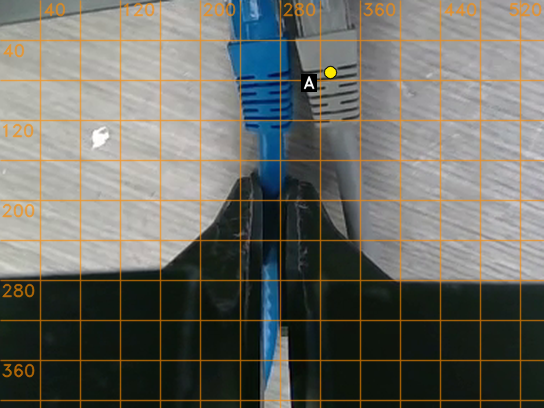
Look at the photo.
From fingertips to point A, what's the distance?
1.6 inches

